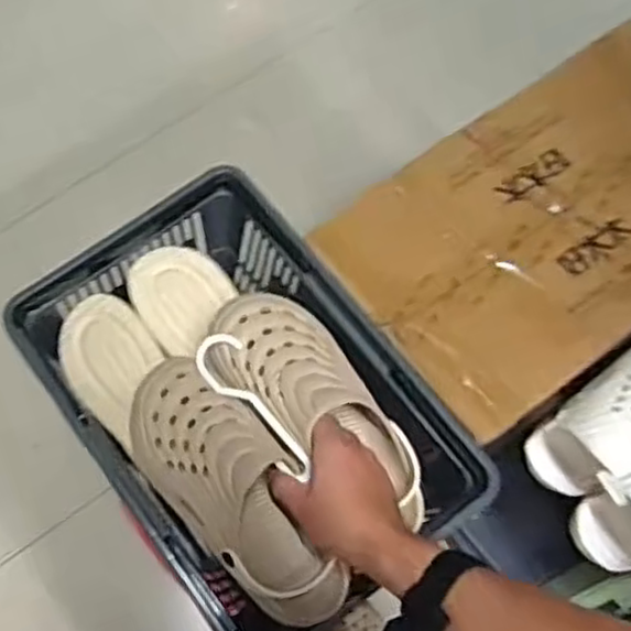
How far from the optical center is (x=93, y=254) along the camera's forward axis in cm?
87.1

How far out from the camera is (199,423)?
26.48 inches

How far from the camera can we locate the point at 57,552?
142.8cm

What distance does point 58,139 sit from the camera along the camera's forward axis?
2077mm

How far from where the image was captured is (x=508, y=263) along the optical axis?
3.107ft

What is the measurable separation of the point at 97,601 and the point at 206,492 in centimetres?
91.5

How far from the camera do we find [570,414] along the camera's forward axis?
93.3 centimetres

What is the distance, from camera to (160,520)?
77.3cm

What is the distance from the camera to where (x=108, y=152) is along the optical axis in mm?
2131

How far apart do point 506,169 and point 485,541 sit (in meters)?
0.692

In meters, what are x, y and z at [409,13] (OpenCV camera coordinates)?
(0.213, -0.718, 1.977)

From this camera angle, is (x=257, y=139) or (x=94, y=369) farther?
(x=257, y=139)

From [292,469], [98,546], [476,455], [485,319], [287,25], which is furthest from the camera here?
[287,25]

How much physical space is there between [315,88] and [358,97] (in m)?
0.120

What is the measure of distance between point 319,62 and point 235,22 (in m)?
0.263

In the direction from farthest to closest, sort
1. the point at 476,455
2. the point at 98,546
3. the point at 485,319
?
the point at 98,546 > the point at 485,319 > the point at 476,455

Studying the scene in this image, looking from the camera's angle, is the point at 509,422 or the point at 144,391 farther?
the point at 509,422

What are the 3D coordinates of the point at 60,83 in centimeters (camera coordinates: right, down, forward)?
(-69.3, -62.3, 207.4)

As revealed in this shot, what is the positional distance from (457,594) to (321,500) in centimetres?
12.9

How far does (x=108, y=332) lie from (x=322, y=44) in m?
1.397

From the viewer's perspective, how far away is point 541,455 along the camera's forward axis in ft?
3.226

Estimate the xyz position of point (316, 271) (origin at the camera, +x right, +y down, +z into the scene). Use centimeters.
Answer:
(-0.2, -4.7, 88.7)
